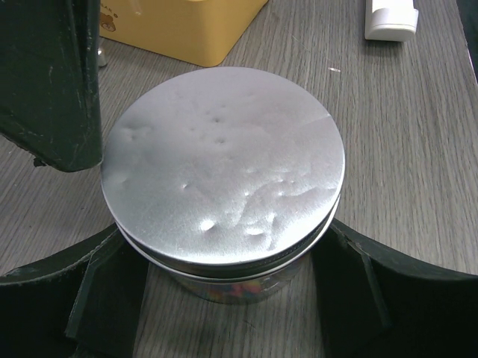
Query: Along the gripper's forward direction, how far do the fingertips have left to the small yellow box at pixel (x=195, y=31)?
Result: About 12.1 cm along the axis.
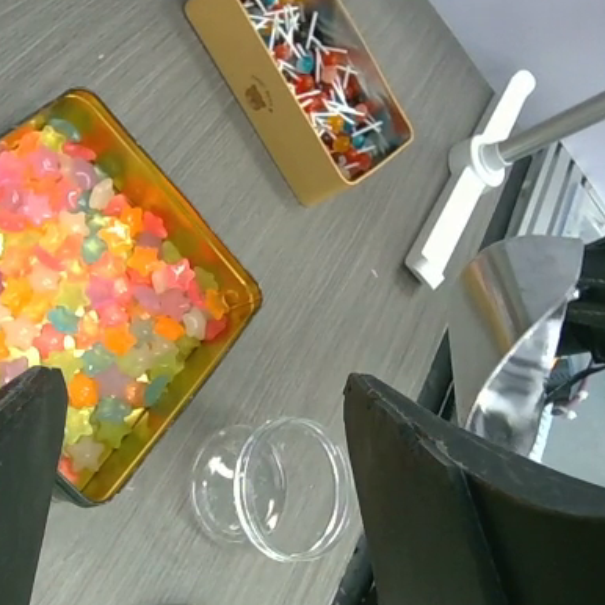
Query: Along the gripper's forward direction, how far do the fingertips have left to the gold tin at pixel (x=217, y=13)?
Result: About 37.7 cm along the axis.
